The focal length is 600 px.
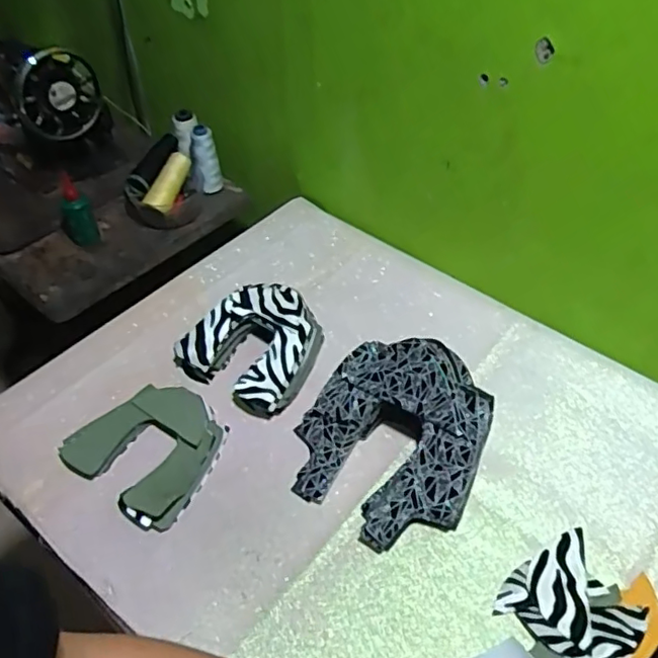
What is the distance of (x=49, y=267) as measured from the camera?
0.899 metres

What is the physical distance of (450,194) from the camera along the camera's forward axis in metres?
0.816

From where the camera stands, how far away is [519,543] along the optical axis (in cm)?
60.1

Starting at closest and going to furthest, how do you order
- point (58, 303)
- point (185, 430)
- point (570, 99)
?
point (570, 99) → point (185, 430) → point (58, 303)

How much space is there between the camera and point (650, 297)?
69.5 cm

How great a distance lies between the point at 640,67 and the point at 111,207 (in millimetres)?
788

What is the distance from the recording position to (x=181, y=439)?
67.7 cm

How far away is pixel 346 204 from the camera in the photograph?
99.6 centimetres

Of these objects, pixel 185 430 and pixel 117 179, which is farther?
pixel 117 179

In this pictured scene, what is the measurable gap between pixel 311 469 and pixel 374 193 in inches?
18.61

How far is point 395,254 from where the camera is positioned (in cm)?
91.4

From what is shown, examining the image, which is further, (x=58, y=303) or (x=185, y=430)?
(x=58, y=303)

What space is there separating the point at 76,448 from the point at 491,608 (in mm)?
471

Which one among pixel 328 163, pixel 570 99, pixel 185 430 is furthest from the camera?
pixel 328 163

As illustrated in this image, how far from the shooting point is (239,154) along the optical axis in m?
1.031

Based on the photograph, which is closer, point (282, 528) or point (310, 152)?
point (282, 528)

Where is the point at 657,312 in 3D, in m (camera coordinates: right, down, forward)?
(0.384, -0.020, 0.697)

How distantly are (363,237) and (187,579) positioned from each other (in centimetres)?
57.0

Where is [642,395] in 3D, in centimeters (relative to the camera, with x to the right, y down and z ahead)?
(37.8, 8.0, 72.1)

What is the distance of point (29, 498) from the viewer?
63.8cm

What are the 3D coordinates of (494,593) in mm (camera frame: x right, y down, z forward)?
(158, 253, 571)

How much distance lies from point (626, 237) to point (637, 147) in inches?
4.20

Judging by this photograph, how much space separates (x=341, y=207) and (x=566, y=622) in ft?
2.271
